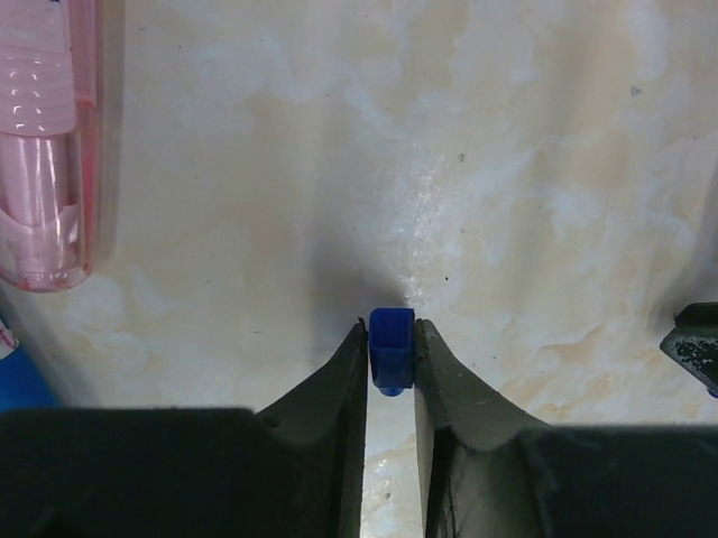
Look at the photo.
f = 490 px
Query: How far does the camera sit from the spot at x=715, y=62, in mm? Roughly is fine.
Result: Roughly 153mm from the viewpoint.
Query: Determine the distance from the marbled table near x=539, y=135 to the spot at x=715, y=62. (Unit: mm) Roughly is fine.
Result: Estimated: 70mm.
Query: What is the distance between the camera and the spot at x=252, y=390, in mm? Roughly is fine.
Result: Looks like 151mm.
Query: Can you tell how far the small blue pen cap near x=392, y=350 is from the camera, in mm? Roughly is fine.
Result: Roughly 133mm from the viewpoint.
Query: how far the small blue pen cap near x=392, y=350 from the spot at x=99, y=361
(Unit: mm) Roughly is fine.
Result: Approximately 80mm.
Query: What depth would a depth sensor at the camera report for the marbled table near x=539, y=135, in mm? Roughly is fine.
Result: It's roughly 146mm from the lens.
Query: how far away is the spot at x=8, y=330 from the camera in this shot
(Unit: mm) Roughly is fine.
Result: It's about 122mm away.
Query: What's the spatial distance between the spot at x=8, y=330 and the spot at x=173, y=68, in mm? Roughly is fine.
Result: It's about 74mm.
